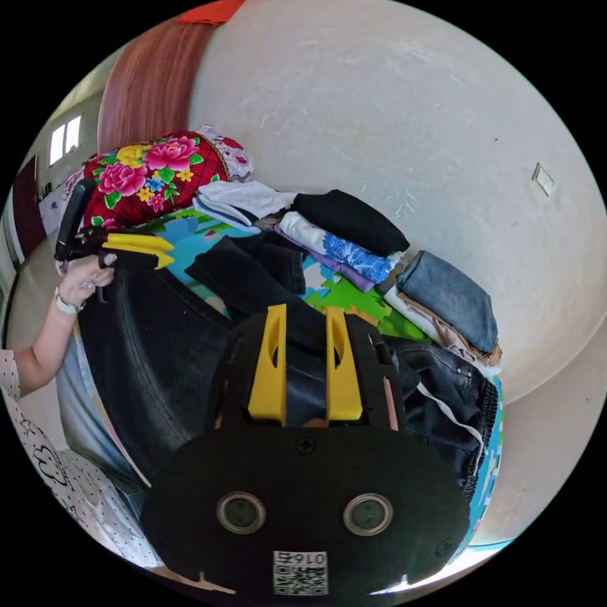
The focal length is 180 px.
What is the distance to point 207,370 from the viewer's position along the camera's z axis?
308mm

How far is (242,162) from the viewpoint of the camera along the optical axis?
812mm

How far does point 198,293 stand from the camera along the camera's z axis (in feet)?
1.378

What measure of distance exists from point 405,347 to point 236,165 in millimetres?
1183

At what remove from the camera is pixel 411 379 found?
287 mm

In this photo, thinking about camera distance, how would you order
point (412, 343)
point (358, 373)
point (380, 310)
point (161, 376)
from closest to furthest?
point (358, 373)
point (161, 376)
point (412, 343)
point (380, 310)

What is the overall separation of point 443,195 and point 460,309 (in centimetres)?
52.2

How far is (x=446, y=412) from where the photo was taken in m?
0.284

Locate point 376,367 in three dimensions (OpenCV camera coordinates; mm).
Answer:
(32, 27, 74)

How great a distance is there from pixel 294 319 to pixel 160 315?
13.17 inches

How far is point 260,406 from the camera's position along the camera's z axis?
6.0 cm

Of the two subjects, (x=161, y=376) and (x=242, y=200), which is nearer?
(x=161, y=376)

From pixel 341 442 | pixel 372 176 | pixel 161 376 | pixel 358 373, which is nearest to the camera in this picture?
pixel 341 442

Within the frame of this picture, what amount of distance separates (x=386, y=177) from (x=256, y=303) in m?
0.818

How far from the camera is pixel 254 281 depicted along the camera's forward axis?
41.0 cm

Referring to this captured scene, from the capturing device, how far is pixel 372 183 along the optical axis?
70.2cm

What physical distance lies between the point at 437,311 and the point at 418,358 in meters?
0.249

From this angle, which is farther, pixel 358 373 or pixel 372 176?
pixel 372 176

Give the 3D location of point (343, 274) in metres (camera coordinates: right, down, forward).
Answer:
(0.130, -0.116, 0.607)

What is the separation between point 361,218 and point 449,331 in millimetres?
492

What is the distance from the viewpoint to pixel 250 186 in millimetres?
775

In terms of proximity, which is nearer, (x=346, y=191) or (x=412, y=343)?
(x=412, y=343)

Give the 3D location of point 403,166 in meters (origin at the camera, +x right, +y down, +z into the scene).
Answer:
(0.442, -0.636, 0.575)
